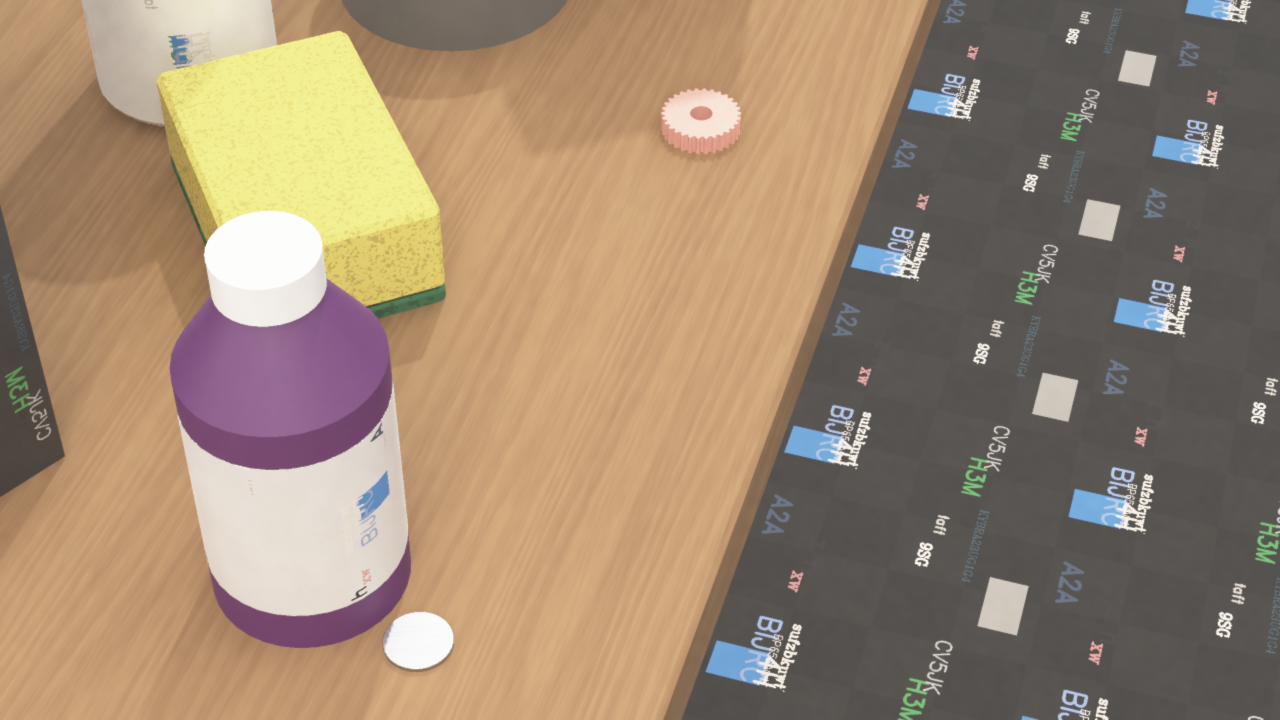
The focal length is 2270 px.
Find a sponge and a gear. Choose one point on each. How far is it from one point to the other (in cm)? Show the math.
Sponge: at (308, 163), depth ≈ 74.4 cm
Gear: at (701, 121), depth ≈ 81.3 cm
Gap in the image plane ≈ 13.2 cm
Depth gap = 81.3 - 74.4 = 6.9 cm
Total distance = √(gap in the image plane² + depth gap²) = √(13.2² + 6.9²) = 14.9 cm
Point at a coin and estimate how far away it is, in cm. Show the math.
Pixel: (418, 642)
Edges: (382, 642), (453, 642)
Size in the image = 453 - 382 = 71 px
Physical size ≈ 2.0 cm
Distance from the camera = focal length · physical size / size in the image = 2270 · 2.0 / 71 = 63.9 cm
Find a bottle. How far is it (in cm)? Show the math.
Pixel: (291, 440)
Edges: (184, 449), (395, 408)
Size in the image = √((395 - 184)² + (449 - 408)²) = 215 px
Physical size ≈ 5.8 cm
Distance from the camera = focal length · physical size / size in the image = 2270 · 5.8 / 215 = 61.2 cm
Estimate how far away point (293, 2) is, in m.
0.875
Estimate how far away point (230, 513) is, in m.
0.619
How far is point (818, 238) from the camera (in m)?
0.780
